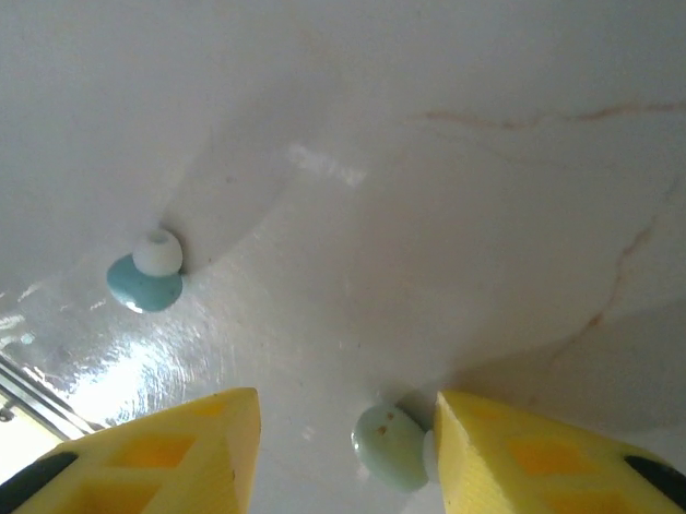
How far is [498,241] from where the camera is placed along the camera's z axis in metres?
0.072

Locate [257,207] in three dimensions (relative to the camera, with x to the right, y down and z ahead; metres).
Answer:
(-0.019, -0.011, 0.094)

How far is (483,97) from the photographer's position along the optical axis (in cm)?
6.2

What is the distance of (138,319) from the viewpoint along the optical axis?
0.482ft

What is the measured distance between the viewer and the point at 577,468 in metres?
0.064

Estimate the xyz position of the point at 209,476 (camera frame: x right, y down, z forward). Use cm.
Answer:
(-2.0, 3.2, 6.2)

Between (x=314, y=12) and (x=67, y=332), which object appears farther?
(x=67, y=332)

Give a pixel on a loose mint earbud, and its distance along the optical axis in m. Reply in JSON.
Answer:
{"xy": [392, 447], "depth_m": 0.096}

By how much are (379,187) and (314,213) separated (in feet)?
0.054

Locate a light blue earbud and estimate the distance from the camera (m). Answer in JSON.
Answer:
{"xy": [146, 279], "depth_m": 0.111}

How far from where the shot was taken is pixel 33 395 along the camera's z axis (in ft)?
0.889

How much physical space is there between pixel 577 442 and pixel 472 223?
39mm

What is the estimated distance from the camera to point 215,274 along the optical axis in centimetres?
11.3

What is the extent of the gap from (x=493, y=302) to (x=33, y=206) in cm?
14.9

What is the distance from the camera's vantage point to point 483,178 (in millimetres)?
68

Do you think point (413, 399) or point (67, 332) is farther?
point (67, 332)

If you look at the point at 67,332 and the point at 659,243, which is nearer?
the point at 659,243

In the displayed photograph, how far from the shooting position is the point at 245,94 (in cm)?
8.1

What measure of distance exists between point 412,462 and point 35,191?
0.457 ft
